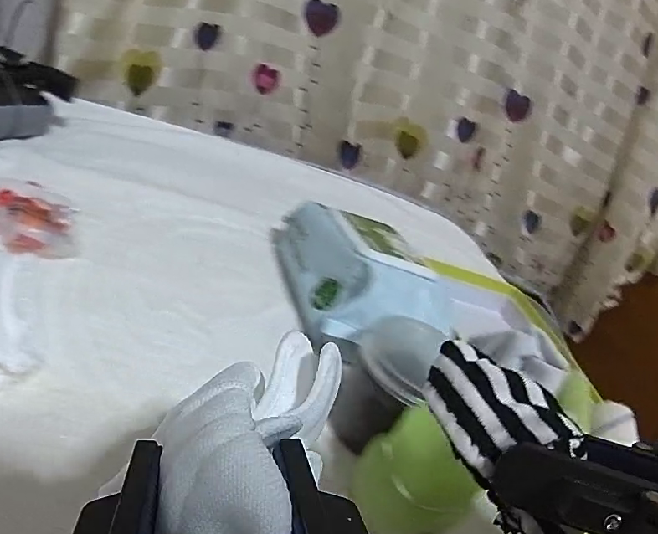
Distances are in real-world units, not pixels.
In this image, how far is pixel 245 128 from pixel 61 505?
0.729 m

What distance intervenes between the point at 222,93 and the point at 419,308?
0.567 meters

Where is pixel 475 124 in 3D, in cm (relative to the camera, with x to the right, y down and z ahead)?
(26.7, -25.3, 87.2)

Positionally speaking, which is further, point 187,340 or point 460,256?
point 460,256

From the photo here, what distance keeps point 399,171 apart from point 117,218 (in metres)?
0.653

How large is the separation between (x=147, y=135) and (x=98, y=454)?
17.35 inches

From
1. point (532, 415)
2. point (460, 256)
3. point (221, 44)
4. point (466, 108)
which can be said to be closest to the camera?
point (532, 415)

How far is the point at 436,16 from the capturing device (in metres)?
0.797

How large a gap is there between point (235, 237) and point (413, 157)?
1.890 ft

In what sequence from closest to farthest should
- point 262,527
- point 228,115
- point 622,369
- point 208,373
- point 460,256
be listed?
1. point 262,527
2. point 208,373
3. point 460,256
4. point 228,115
5. point 622,369

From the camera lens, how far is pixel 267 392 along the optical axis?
0.408 feet

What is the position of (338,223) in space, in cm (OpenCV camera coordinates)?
(0.8, -3.2, 38.0)

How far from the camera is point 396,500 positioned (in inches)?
8.31

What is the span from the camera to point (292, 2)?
0.751 m

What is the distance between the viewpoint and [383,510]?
0.217 m

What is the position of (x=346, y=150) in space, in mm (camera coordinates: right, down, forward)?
(34, -192, 843)

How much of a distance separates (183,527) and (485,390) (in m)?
0.095

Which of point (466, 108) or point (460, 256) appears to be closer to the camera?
point (460, 256)

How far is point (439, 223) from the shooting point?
714 millimetres

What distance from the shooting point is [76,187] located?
39.5cm

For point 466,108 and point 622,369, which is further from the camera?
point 622,369

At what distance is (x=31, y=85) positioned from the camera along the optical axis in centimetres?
44.0

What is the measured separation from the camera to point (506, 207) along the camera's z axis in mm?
1054
